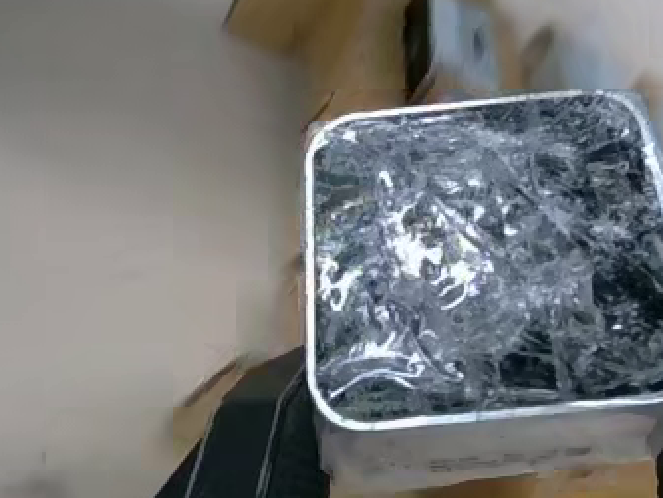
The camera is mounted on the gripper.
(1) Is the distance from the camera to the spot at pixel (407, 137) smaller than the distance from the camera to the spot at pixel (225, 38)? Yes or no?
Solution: yes
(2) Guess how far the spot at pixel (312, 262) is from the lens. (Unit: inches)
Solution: 3.5in
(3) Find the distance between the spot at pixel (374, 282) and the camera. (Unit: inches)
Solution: 3.4in
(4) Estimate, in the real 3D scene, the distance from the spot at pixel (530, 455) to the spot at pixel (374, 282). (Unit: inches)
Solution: 1.0in
